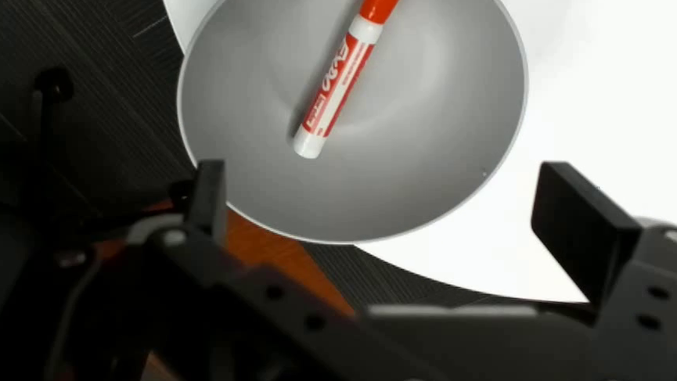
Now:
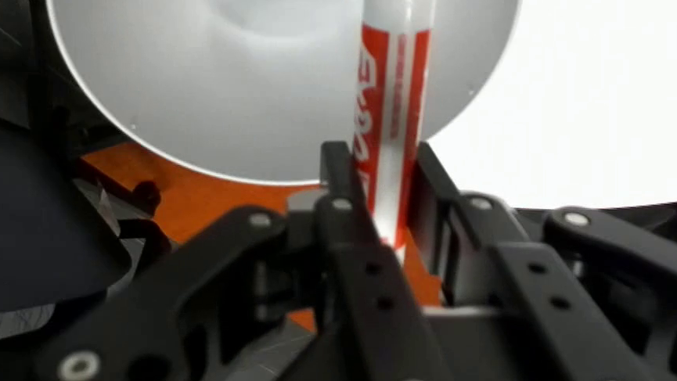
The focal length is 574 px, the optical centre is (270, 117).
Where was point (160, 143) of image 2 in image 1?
[239, 196]
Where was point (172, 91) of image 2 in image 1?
[248, 157]
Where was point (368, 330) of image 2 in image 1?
on the gripper
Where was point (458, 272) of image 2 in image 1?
on the gripper
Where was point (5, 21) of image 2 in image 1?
[12, 112]
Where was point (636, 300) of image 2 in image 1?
on the gripper
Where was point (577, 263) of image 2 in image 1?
on the gripper
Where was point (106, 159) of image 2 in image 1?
hidden
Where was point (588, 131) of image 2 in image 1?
hidden
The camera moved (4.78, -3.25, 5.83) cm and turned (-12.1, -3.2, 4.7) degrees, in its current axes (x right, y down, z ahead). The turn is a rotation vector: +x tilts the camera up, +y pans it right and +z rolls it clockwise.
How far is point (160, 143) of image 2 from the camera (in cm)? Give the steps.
In image 1: (239, 196)
Lens distortion: small
Corrected for the turn = (239, 196) rotated by (12.1, 3.2, -4.7) degrees = (273, 75)
Parallax in x = 273 − 160 = 113 px
Pixels from centre = 273 − 270 = 3 px
Depth = (focal length × move right − pixels from centre × move ahead) / parallax = (574 × 4.78 − 3 × 5.83) / 113 = (2743.72 − 17.49) / 113 = 2726.23 / 113 = 24.1 cm
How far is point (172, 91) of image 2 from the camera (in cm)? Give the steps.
In image 1: (248, 157)
Lens distortion: small
Corrected for the turn = (248, 157) rotated by (12.1, 3.2, -4.7) degrees = (278, 36)
Parallax in x = 278 − 172 = 106 px
Pixels from centre = 278 − 270 = 8 px
Depth = (focal length × move right − pixels from centre × move ahead) / parallax = (574 × 4.78 − 8 × 5.83) / 106 = (2743.72 − 46.64) / 106 = 2697.08 / 106 = 25.4 cm
